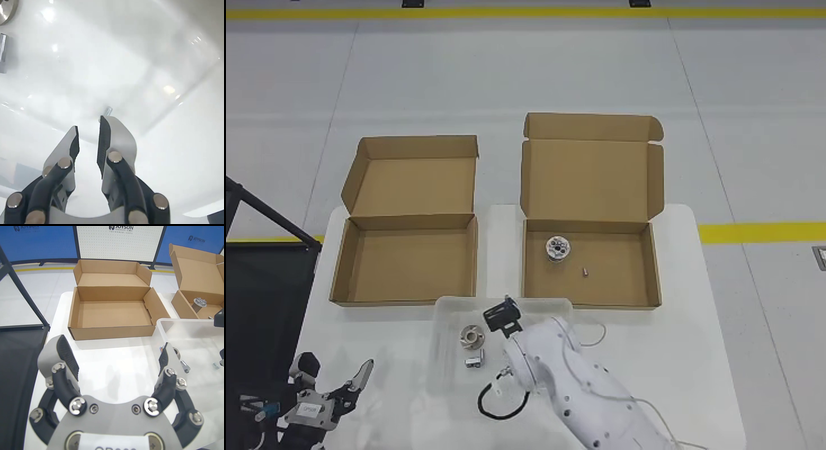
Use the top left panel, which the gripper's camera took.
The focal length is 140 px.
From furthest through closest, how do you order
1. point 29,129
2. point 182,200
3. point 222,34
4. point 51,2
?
1. point 182,200
2. point 29,129
3. point 222,34
4. point 51,2

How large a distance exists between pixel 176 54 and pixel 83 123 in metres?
0.133

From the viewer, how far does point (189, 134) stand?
0.208 meters

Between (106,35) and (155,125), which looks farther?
(155,125)

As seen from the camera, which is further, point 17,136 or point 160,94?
point 17,136

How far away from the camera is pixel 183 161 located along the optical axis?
0.247m

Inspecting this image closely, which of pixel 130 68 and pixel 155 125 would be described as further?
pixel 155 125

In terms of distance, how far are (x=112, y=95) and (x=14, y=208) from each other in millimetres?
133

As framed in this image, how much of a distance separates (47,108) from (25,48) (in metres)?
0.074

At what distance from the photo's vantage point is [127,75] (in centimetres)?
15.0

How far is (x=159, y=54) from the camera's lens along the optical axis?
0.458 feet

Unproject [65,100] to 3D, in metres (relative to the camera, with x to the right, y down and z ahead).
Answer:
(-0.058, -0.013, 0.164)

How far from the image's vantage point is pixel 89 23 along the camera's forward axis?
0.120 meters

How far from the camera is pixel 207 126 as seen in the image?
7.87 inches

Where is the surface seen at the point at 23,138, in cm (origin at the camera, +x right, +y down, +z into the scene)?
(-14.0, 4.2, 19.8)

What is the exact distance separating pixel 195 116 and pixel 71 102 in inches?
6.31

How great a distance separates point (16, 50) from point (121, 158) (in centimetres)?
14.3

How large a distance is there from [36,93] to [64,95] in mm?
35

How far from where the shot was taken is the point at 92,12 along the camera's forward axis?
0.115 metres

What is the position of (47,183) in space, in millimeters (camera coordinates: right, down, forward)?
(-34, 38, 67)

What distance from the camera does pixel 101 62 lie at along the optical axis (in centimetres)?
14.0

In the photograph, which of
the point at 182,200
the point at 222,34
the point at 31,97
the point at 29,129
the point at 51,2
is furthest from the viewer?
the point at 182,200

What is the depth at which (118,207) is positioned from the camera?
0.069 metres
